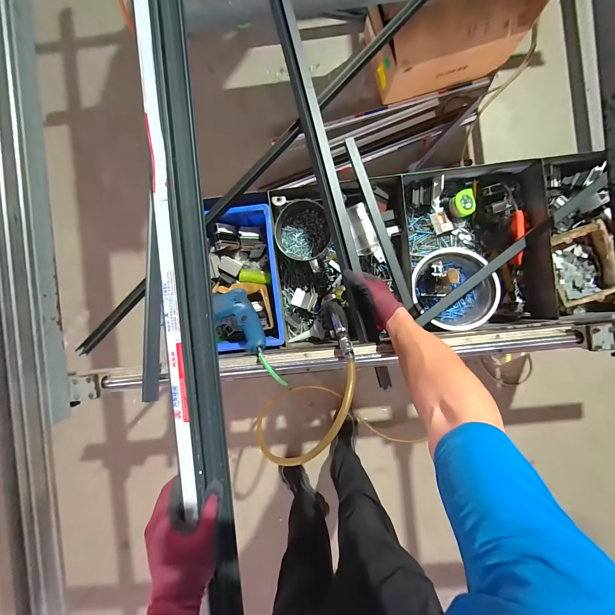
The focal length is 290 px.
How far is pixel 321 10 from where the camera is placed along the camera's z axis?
1.143 m

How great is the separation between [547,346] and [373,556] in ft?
1.883

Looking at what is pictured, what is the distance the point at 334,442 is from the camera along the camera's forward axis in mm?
1234

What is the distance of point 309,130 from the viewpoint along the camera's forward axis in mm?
651

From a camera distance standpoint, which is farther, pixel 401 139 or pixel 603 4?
pixel 401 139

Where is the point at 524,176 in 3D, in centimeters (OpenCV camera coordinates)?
(57.5, -34.7, 76.1)

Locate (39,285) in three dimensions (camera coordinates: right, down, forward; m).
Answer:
(-0.510, -0.043, 0.545)

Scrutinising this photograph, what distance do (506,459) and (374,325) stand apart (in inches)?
14.75

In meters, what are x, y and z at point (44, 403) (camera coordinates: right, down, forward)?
(-0.487, 0.179, 0.532)

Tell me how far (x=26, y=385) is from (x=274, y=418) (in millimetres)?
907

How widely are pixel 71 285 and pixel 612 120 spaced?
5.950 feet

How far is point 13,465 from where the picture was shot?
18.61 inches

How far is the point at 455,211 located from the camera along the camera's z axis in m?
0.763

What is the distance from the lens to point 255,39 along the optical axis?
4.357 feet

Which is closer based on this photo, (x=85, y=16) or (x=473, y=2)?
(x=473, y=2)

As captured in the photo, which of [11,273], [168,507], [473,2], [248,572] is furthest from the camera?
[248,572]

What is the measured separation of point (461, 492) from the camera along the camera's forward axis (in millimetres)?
273

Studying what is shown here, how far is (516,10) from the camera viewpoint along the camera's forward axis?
1030 mm

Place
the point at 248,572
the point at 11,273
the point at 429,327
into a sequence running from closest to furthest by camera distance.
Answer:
the point at 11,273 < the point at 429,327 < the point at 248,572

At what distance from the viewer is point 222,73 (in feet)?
4.436

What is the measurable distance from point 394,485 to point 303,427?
1.465 feet

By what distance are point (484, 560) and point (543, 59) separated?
1.842 m

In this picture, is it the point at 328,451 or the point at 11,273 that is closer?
the point at 11,273
